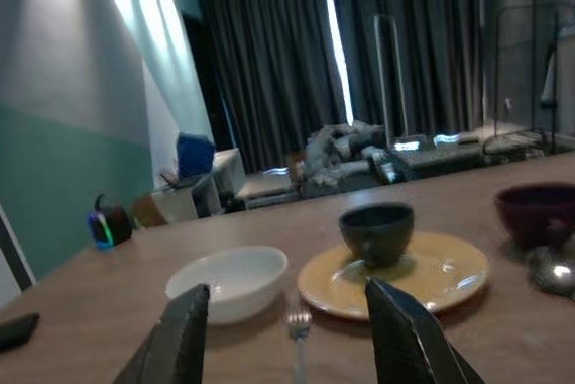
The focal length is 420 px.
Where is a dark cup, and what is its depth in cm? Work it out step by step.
Position in the image: (376, 237)
Edge pixels: (344, 238), (410, 233)
Span in pixels = sqrt((410 - 344)**2 + (238 - 233)**2) = 66 px
Physical span ~ 8.1 cm
Distance = focal length * physical span / span in pixels = 420 * 8.1 / 66 = 51.5 cm
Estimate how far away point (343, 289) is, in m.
0.520
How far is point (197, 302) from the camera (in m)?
0.098
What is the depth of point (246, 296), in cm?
49.0
